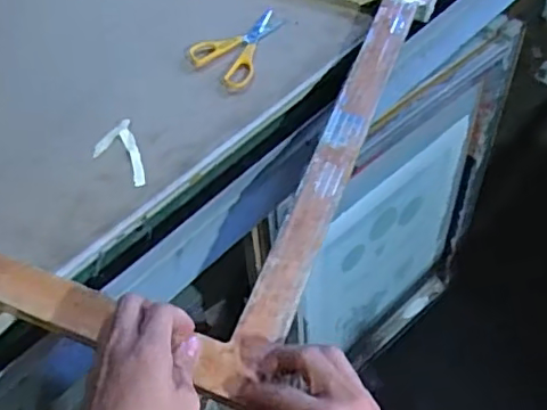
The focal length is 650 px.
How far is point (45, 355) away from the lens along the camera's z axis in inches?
21.93

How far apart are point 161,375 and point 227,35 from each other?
0.435 meters

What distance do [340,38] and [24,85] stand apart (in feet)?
1.161

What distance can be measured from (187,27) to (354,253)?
0.523 m

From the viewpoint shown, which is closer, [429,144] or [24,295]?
[24,295]

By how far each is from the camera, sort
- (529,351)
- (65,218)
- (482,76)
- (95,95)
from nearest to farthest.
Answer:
(65,218) → (95,95) → (482,76) → (529,351)

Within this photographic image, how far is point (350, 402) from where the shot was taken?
0.446m

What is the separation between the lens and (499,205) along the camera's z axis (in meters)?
1.586

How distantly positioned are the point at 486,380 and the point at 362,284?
1.584ft

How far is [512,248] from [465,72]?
0.718 metres

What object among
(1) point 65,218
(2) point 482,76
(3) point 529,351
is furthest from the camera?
(3) point 529,351

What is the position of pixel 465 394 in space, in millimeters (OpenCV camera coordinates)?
(427, 422, 1461)

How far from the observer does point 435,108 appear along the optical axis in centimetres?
96.7

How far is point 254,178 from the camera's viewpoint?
0.674 metres

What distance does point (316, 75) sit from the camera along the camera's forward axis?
2.328ft

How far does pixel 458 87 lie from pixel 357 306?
470mm

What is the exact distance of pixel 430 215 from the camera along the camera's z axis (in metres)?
1.256

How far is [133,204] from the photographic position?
0.619 metres

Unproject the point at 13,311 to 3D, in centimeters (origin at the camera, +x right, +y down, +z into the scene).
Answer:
(-22.1, 9.1, 55.2)

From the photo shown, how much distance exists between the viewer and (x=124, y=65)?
72.8 centimetres

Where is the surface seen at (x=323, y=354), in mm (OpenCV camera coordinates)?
(36, 109, 477)

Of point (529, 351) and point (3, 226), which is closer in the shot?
point (3, 226)

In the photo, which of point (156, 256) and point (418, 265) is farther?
point (418, 265)
